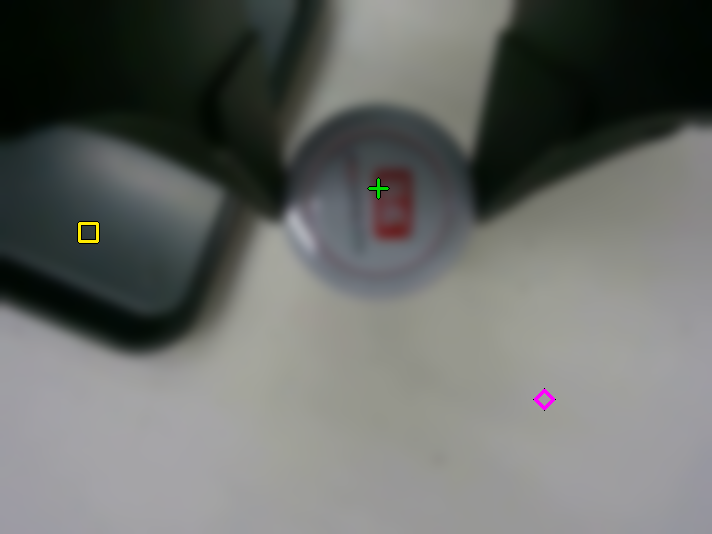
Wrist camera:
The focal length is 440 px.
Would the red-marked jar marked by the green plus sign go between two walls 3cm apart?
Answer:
no
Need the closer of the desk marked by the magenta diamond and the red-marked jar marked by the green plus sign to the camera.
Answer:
red-marked jar
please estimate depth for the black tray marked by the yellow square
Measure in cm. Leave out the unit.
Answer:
24.7
